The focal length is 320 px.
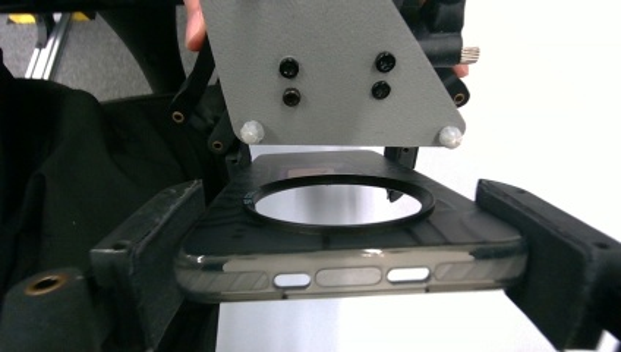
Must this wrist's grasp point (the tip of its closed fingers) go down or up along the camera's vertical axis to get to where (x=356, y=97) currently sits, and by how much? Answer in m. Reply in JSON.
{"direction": "up", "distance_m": 0.029}

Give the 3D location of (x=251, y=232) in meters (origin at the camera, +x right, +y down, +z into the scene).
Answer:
(-0.014, 0.013, 0.075)

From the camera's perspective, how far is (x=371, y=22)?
7.9 cm

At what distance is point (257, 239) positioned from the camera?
71 millimetres

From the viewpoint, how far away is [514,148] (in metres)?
0.260

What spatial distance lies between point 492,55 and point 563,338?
0.958 feet

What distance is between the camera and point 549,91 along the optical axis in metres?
0.278

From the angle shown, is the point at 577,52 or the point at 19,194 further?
the point at 577,52

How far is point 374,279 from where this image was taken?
66mm

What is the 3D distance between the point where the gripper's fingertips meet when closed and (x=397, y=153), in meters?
0.075

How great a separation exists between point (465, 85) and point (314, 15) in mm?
96

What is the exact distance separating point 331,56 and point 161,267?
0.216ft

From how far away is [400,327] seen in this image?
0.217 m

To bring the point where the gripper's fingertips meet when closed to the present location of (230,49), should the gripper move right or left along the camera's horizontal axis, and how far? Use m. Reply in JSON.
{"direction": "left", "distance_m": 0.029}

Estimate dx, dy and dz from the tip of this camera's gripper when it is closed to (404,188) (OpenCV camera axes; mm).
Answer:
(27, -2, 8)

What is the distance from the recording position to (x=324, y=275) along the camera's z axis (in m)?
0.065

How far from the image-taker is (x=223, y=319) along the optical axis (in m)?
0.221

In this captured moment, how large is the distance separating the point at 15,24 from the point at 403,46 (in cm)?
159.7

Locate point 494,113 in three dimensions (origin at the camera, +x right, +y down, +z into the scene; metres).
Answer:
(0.158, -0.053, 0.271)

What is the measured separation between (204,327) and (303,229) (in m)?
0.188

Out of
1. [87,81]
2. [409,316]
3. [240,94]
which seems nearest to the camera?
[240,94]

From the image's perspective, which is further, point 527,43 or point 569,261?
point 527,43

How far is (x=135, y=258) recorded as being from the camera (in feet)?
0.201

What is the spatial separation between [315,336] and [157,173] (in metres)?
0.193

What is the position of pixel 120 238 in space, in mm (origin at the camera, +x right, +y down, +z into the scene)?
(-39, 13, 65)

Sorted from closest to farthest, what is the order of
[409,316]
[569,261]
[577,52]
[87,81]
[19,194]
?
[569,261] < [409,316] < [19,194] < [577,52] < [87,81]
